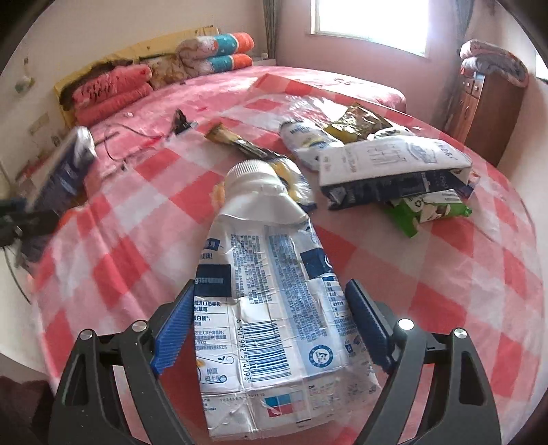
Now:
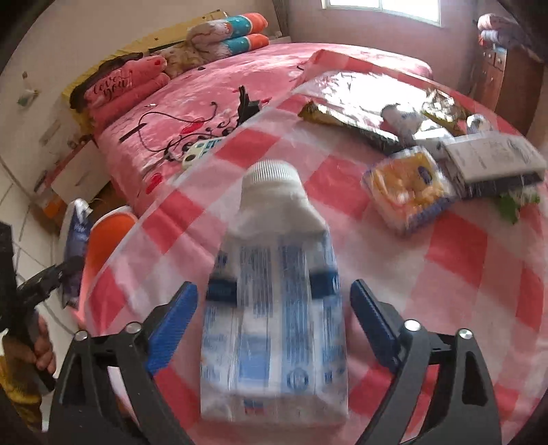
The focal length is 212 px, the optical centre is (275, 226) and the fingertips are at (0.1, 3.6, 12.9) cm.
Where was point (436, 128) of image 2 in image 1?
[334, 141]
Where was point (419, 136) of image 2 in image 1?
[304, 148]
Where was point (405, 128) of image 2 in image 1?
[291, 142]
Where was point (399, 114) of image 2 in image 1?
[290, 129]
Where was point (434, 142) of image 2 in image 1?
[316, 152]
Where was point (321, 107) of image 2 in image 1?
[223, 128]
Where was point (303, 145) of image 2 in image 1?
[192, 162]
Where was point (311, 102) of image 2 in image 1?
[219, 124]
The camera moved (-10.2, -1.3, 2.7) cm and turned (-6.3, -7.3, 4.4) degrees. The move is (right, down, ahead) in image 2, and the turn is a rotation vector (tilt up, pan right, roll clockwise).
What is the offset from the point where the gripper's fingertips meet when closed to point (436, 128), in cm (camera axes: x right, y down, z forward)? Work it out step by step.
In image 1: (334, 141)
Lens distortion: too large to triangulate
Depth ≈ 16.3 cm
Right of the camera ≈ 17.7 cm
Down from the camera ≈ -10.8 cm
From the fingertips = (right, down, depth) - fingertips = (17.7, -10.8, 16.3) - (0.1, 3.6, 12.9) = (17.6, -14.4, 3.4) cm
Between the fingers? no
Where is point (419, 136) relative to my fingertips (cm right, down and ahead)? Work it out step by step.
In image 1: (304, 148)
Lens distortion: too large to triangulate
Depth ≈ 16.1 cm
Right of the camera ≈ 14.3 cm
Down from the camera ≈ -9.1 cm
From the fingertips = (right, down, depth) - fingertips = (14.3, -9.1, 16.1) - (0.1, 3.6, 12.9) = (14.2, -12.7, 3.2) cm
Between the fingers? no
